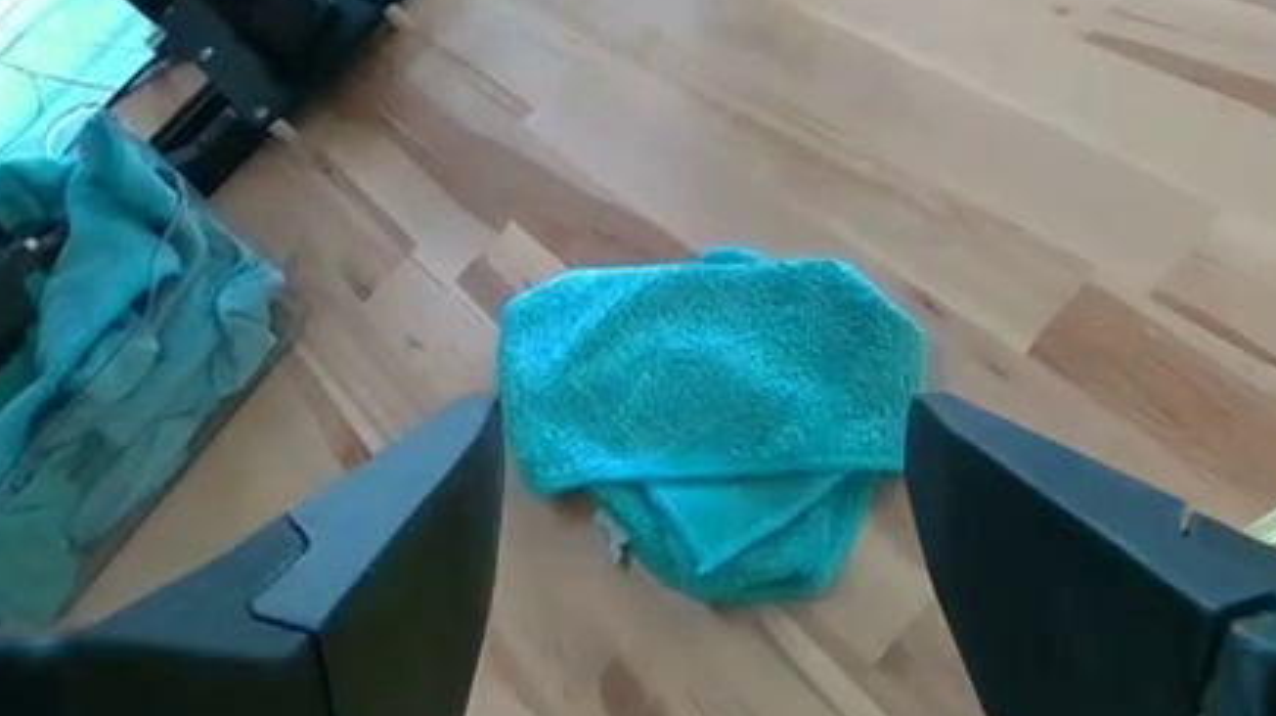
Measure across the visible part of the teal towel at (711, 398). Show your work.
Actual span ≈ 14.3 cm
Endpoints: (711, 253), (711, 600)
Span in pixels = 600 - 253 = 347 px
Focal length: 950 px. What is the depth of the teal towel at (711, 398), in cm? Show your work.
Depth = focal length * actual span / span in pixels = 950 * 14.3 / 347 = 39.1 cm
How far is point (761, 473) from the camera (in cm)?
36.0
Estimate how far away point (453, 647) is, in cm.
8.5
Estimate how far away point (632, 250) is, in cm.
46.2
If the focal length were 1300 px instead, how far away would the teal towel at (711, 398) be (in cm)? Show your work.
Depth = focal length * actual span / span in pixels = 1300 * 14.3 / 347 = 53.6 cm
